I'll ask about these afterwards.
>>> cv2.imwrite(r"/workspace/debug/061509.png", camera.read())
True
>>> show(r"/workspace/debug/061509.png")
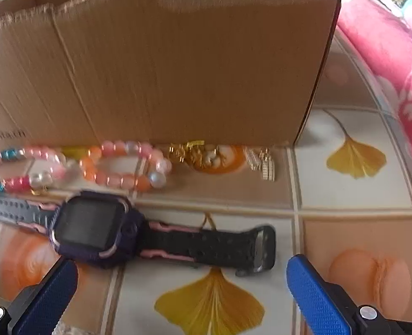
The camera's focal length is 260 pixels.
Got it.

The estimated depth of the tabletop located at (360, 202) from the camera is 0.142 m.
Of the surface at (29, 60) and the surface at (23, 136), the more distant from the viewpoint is the surface at (23, 136).
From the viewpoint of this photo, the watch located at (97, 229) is 0.121 m away.
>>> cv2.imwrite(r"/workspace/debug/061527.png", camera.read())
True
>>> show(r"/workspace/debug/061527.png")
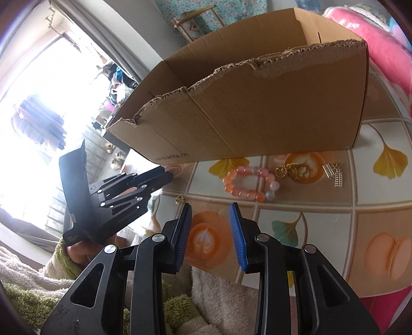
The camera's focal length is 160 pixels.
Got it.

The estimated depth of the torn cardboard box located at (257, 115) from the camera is 0.122 m.
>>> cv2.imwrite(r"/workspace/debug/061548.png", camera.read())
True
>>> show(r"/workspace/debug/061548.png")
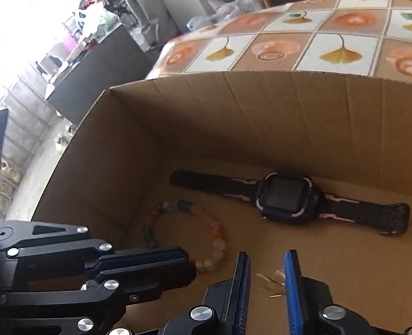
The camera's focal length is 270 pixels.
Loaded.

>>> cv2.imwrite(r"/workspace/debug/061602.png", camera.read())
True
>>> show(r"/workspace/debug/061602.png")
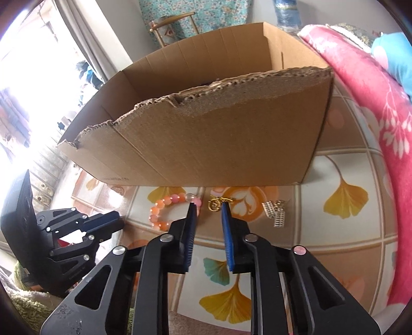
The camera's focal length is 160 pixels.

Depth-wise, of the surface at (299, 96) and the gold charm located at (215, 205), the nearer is the surface at (299, 96).
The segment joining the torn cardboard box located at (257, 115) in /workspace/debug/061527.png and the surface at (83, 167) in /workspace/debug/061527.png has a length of 0.171 m.
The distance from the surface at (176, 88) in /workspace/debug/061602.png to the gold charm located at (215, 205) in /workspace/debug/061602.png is 0.250 m.
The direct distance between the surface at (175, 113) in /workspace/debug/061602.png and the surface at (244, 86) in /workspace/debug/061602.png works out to 0.039 m.
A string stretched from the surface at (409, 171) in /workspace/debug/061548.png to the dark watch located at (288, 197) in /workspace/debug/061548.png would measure 0.099 m.
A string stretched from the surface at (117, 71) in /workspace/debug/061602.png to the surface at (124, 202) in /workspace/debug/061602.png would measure 1.764 m.
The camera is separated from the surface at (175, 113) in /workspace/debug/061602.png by 0.082 m.
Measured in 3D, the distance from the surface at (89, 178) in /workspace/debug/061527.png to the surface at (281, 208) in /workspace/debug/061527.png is 2.610 m.
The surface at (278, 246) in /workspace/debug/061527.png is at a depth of 0.069 m.
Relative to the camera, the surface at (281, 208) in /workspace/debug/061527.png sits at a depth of 0.144 m.
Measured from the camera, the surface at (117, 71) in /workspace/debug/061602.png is 1.240 m away.
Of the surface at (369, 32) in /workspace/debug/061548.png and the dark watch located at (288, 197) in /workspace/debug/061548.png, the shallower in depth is the dark watch located at (288, 197) in /workspace/debug/061548.png.
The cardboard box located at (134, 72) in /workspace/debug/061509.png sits 0.133 m from the camera.
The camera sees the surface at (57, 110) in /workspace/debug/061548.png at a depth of 1.250 m.
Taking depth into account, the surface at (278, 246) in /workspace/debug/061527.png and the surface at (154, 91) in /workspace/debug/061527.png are 0.313 m apart.
